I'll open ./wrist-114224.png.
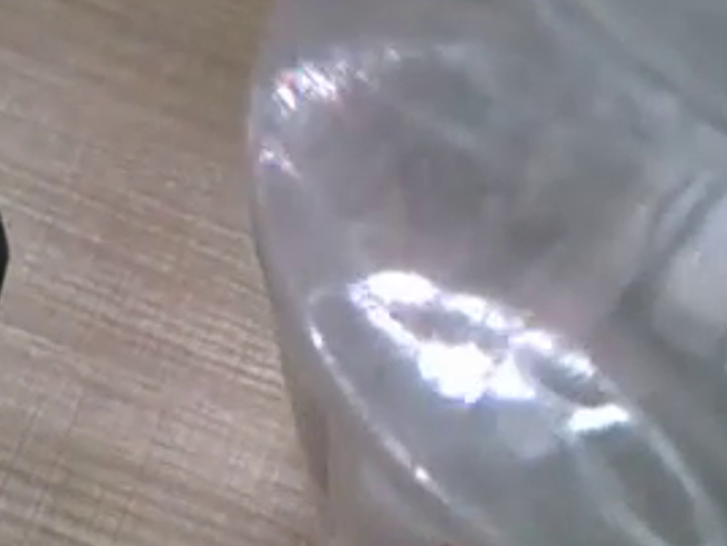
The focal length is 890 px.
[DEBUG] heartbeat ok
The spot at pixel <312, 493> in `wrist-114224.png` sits 17.3 centimetres from the camera.
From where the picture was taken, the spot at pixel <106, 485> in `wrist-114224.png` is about 16.7 centimetres away.
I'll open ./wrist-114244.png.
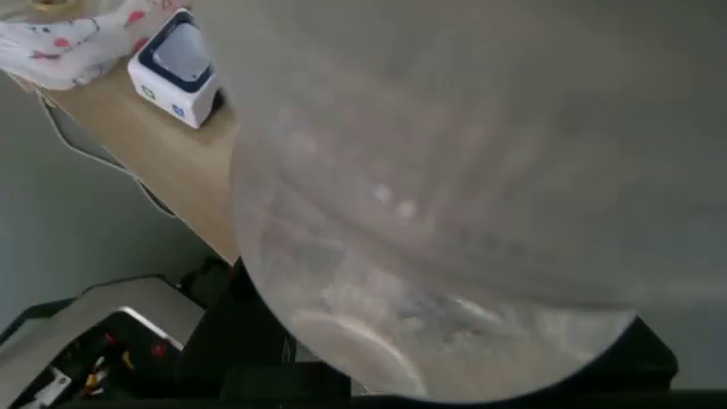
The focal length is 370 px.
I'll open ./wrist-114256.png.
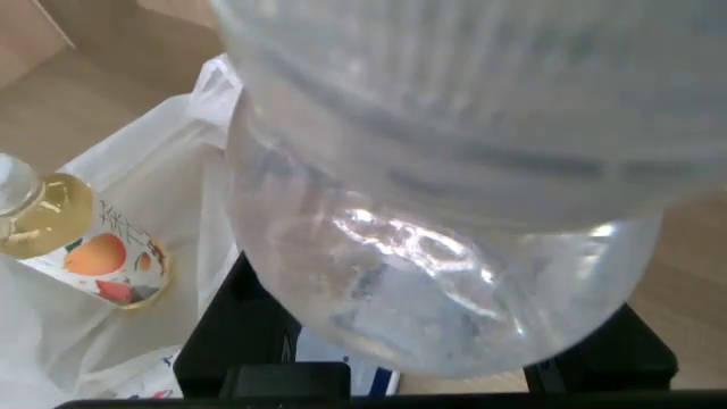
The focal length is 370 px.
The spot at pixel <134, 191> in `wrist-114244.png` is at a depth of 109.1 centimetres.
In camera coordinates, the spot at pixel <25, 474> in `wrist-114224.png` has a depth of 16.6 centimetres.
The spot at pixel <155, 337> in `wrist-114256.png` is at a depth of 31.8 centimetres.
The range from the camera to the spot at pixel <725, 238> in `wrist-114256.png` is 34.3 centimetres.
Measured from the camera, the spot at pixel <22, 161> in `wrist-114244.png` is 105.6 centimetres away.
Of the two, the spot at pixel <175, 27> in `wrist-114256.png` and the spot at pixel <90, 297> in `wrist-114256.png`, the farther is the spot at pixel <175, 27> in `wrist-114256.png`.
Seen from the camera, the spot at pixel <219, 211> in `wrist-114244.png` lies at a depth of 44.4 centimetres.
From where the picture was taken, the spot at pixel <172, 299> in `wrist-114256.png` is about 33.6 centimetres away.
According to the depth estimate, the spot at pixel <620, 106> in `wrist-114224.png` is 23.6 centimetres from the camera.
